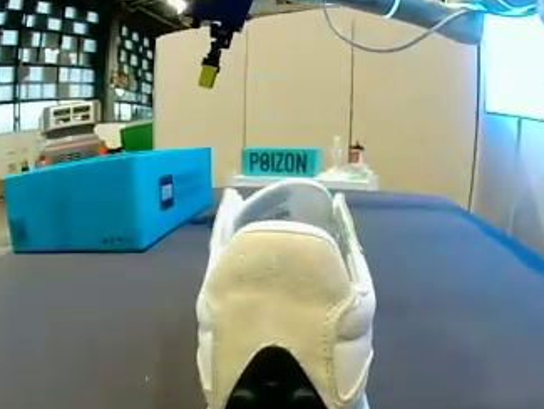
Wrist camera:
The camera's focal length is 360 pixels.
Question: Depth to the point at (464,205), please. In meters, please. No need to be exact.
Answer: 2.1 m

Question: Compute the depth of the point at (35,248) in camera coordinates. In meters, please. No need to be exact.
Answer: 0.5 m

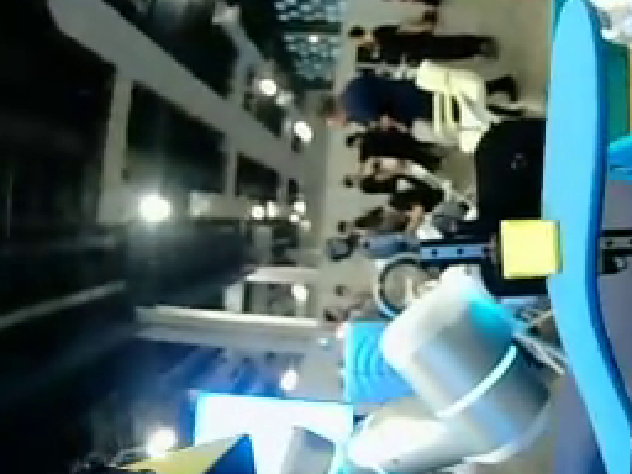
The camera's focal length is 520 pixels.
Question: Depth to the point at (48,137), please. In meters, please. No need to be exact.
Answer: 4.8 m

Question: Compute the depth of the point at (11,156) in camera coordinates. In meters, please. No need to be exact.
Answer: 4.4 m

